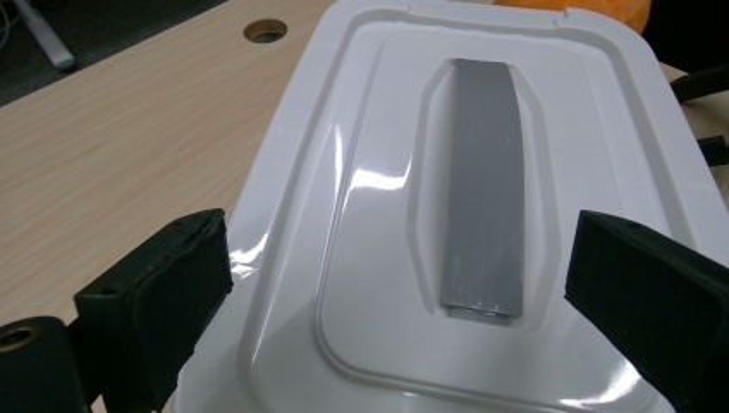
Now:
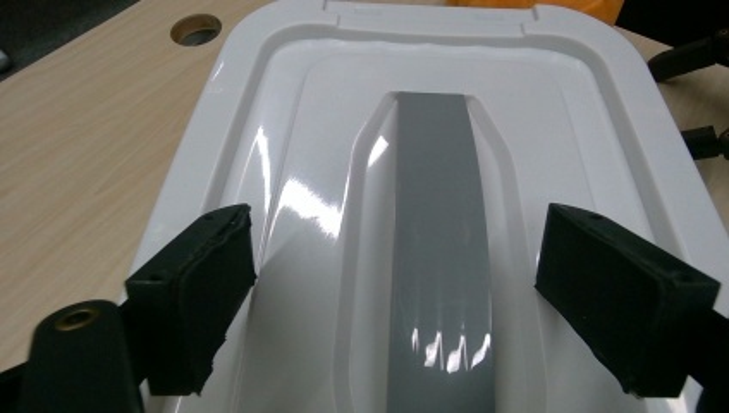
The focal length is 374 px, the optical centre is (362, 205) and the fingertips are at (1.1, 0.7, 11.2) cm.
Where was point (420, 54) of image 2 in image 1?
[472, 36]
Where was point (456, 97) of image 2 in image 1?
[501, 64]
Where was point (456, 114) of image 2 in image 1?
[502, 78]
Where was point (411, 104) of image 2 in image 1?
[466, 65]
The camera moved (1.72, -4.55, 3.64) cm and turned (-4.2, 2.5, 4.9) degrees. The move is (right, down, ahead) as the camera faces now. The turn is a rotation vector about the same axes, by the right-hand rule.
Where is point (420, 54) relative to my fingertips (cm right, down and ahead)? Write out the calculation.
Same point in image 1: (472, 36)
Lens distortion: small
With the camera's turn undone = (472, 36) rotated by (4.2, -2.5, -4.9) degrees = (442, -5)
Disparity in y = -5 - 54 = -59 px
Pixels from centre = -5 - 205 = -210 px
Depth = (focal length * move down - pixels from centre * move ahead) / disparity = (374 * (-4.55) - (-210) * 3.64) / (-59) = (-1701.7 - (-764.4)) / (-59) = -937.3 / (-59) = 15.9 cm
Right of the camera = (x - centre x) * depth / focal length = (420 - 362) * 15.9 / 374 = 2.5 cm
Down from the camera = (y - centre y) * depth / focal length = (54 - 205) * 15.9 / 374 = -6.4 cm
From the fingertips = (right, down, depth) - fingertips = (2.5, -6.4, 15.9) - (1.1, 0.7, 11.2) = (1.4, -7.1, 4.7) cm
Would the fingertips close on that exact spot? no
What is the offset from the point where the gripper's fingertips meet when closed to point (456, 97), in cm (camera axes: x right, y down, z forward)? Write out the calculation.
Same point in image 1: (501, 64)
Lens distortion: small
With the camera's turn undone = (501, 64) rotated by (4.2, -2.5, -4.9) degrees = (473, 23)
Disparity in y = 23 - 97 = -74 px
Pixels from centre = 23 - 205 = -182 px
Depth = (focal length * move down - pixels from centre * move ahead) / disparity = (374 * (-4.55) - (-182) * 3.64) / (-74) = (-1701.7 - (-662.48)) / (-74) = -1039.22 / (-74) = 14.0 cm
Right of the camera = (x - centre x) * depth / focal length = (456 - 362) * 14.0 / 374 = 3.5 cm
Down from the camera = (y - centre y) * depth / focal length = (97 - 205) * 14.0 / 374 = -4.0 cm
From the fingertips = (right, down, depth) - fingertips = (3.5, -4.0, 14.0) - (1.1, 0.7, 11.2) = (2.4, -4.7, 2.8) cm
Would the fingertips close on that exact spot? no
